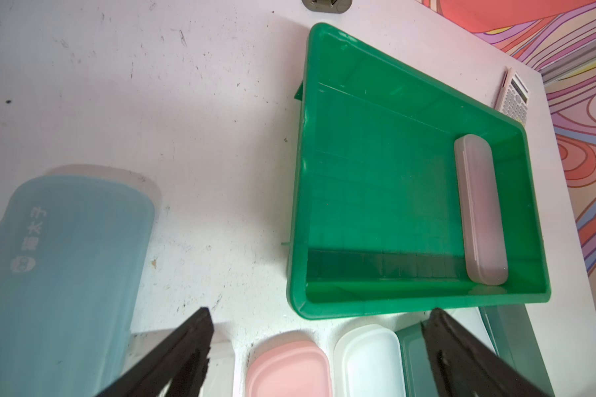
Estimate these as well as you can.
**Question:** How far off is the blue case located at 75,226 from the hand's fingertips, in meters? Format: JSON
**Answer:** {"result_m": 0.174}

